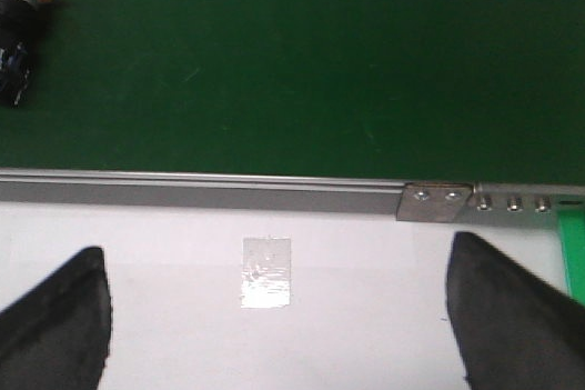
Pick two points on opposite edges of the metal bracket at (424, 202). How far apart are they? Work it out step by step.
Real size: about 3.4 cm
Edges: (400, 202), (465, 202)
Size in the image = 465 - 400 = 65 px
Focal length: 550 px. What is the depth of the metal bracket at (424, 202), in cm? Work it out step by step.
Depth = focal length * real size / size in the image = 550 * 3.4 / 65 = 28.8 cm
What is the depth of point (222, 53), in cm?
31.9
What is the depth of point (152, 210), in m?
0.36
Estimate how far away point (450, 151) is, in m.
0.28
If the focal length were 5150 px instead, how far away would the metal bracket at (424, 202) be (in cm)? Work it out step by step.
Depth = focal length * real size / size in the image = 5150 * 3.4 / 65 = 269.4 cm
